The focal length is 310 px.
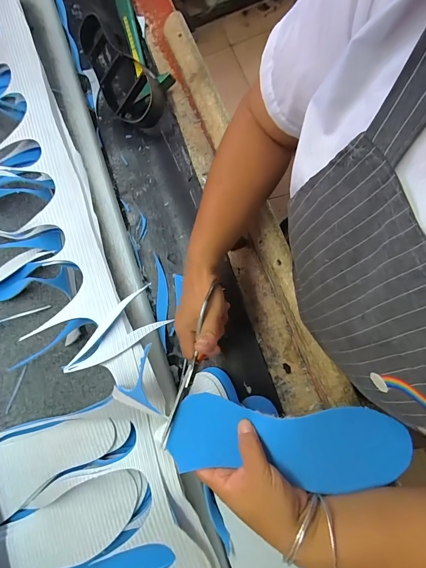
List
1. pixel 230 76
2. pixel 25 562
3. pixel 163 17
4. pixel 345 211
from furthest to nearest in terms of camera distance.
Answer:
pixel 230 76, pixel 163 17, pixel 25 562, pixel 345 211

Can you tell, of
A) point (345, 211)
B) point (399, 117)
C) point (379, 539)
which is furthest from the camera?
point (379, 539)

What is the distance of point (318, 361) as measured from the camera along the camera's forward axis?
418mm

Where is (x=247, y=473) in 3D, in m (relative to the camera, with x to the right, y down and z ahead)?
(0.034, 0.189, 0.307)

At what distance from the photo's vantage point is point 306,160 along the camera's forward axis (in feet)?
0.85

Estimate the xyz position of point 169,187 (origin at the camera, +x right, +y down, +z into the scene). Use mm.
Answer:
(-75, -165, 530)

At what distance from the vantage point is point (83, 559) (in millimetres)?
393

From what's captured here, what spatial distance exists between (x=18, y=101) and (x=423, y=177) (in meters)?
0.61

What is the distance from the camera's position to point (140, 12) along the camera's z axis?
582 millimetres

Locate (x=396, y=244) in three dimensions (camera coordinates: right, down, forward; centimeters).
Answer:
(11.6, -2.5, 19.6)

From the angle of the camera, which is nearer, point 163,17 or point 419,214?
point 419,214

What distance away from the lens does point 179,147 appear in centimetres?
52.4

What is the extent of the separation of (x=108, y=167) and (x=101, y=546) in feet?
1.87

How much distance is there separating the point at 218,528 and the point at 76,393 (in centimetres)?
26.7

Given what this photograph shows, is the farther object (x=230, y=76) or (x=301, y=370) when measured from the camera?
(x=230, y=76)

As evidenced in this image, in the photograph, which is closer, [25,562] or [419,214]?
[419,214]

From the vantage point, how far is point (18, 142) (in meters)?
0.49

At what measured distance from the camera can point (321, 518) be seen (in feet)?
0.97

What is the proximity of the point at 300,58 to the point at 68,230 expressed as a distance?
1.195 ft

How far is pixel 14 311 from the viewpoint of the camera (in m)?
0.48

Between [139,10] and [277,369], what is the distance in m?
0.70

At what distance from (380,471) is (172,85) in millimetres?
639

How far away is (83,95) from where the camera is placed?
0.57m
